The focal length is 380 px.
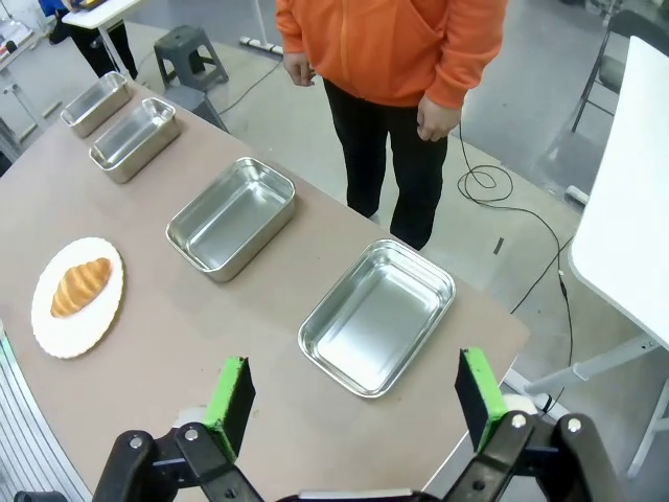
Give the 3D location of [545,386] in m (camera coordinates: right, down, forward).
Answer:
(0.662, 0.403, 1.017)

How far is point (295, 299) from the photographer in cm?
51.7

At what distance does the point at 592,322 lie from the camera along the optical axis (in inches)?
51.44

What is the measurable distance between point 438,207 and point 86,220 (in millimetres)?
1385

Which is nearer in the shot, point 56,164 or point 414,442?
point 414,442

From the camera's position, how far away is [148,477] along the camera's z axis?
8.6 centimetres

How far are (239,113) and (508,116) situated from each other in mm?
1539

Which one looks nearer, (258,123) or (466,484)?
(466,484)

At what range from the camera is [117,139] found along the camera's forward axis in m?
0.687

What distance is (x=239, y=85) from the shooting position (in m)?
2.182

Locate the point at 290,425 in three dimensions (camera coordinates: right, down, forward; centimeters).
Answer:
(-5.6, 20.8, 43.9)

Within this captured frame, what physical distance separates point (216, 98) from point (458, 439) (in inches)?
90.56

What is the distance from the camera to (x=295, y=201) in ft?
1.944

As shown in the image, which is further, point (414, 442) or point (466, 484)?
point (414, 442)

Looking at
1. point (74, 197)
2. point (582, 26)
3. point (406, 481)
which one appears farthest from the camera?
point (582, 26)

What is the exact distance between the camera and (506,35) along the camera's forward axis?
2.234 metres

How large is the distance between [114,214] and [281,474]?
53.3 cm

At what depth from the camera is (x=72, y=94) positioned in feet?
7.467

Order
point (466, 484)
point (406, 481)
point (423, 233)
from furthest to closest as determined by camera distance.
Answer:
point (423, 233), point (406, 481), point (466, 484)

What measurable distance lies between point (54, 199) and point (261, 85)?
5.813 ft

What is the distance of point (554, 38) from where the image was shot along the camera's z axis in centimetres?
220.5

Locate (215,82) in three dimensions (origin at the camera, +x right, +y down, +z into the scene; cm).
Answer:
(-78.5, -116.3, 222.3)

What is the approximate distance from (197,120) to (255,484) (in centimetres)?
67.3
